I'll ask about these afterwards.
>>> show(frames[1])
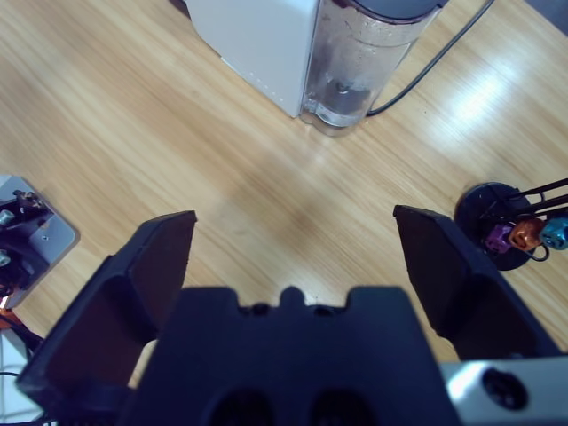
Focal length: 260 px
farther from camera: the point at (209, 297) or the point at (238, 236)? point at (238, 236)
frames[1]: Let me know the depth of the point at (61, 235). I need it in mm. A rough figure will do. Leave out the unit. 285
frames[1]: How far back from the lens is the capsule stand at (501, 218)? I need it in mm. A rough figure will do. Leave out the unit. 302
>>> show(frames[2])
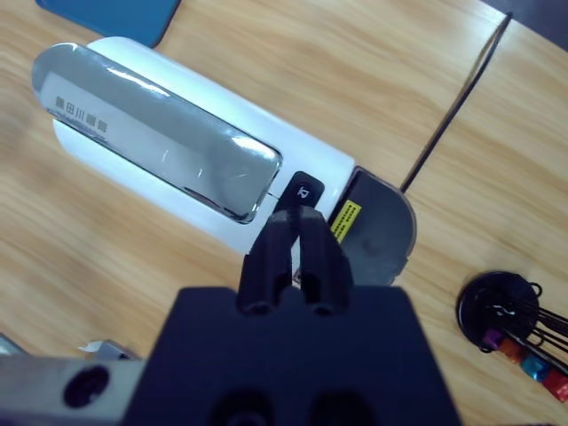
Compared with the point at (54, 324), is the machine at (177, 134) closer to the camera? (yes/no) Yes.
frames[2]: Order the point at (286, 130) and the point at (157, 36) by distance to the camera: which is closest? point at (286, 130)
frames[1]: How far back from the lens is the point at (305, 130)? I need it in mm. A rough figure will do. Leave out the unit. 332
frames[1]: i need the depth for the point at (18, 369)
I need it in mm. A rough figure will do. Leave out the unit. 261
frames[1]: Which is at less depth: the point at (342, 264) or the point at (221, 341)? point at (221, 341)
